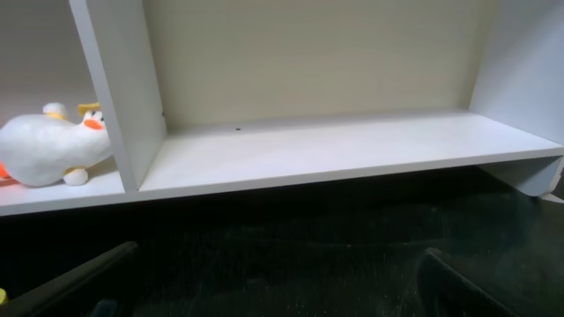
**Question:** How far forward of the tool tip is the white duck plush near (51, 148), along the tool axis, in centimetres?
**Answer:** 17.9 cm

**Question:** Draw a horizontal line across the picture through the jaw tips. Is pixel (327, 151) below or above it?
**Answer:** above

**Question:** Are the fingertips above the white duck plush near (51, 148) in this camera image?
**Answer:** no

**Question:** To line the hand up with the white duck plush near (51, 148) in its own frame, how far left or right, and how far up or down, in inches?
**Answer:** left by 9.1 in, down by 2.0 in

